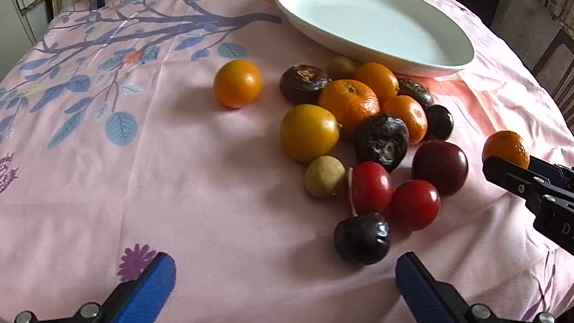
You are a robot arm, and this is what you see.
To grasp the orange @ (239, 82), the gripper must open about 3.5 centimeters.
The depth of the pink patterned cloth @ (103, 156) is 16.7 centimeters.
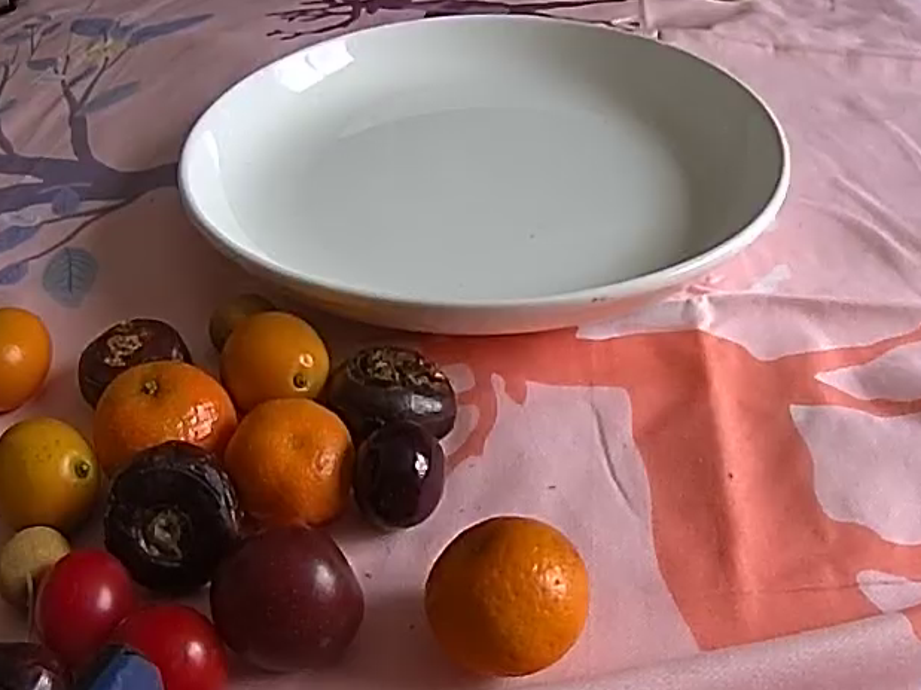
To grasp the small orange @ (506, 588), the gripper must open about 3.9 centimeters.
The depth of the white oval plate @ (466, 171) is 39.2 centimeters.
